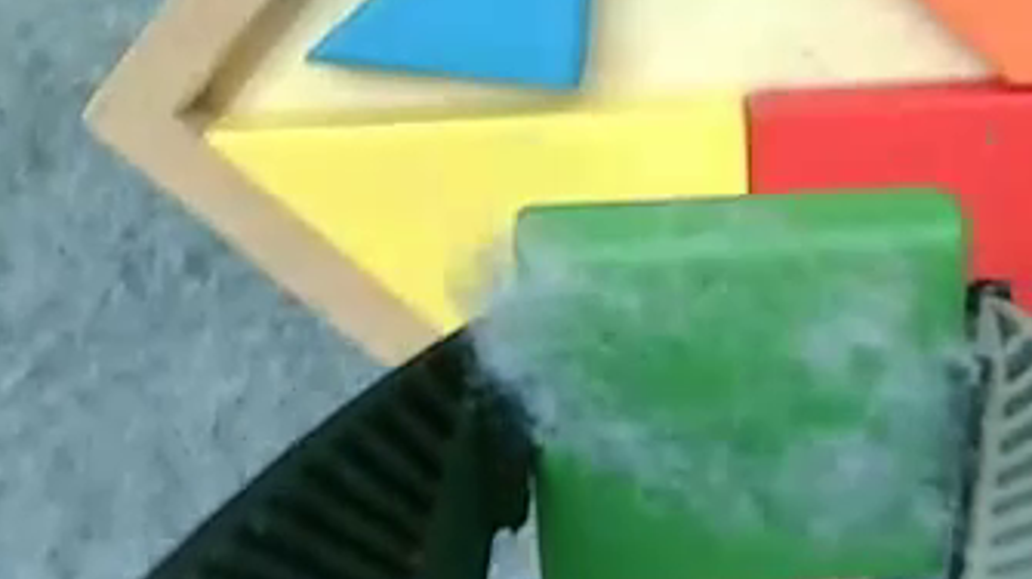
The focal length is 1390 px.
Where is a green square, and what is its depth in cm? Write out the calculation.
Pixel: (734, 368)
Edge pixels: (529, 404), (959, 381)
Size in pixels = √((959 - 529)² + (404 - 381)²) = 431 px
Actual size ≈ 3.7 cm
Distance from the camera = focal length × actual size / size in pixels = 1390 × 3.7 / 431 = 11.9 cm
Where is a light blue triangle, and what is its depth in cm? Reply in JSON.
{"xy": [494, 4], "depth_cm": 16.7}
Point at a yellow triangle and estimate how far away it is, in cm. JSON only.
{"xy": [417, 198], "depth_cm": 17.5}
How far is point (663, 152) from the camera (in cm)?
17.1
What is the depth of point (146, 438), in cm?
20.0
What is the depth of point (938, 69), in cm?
17.1
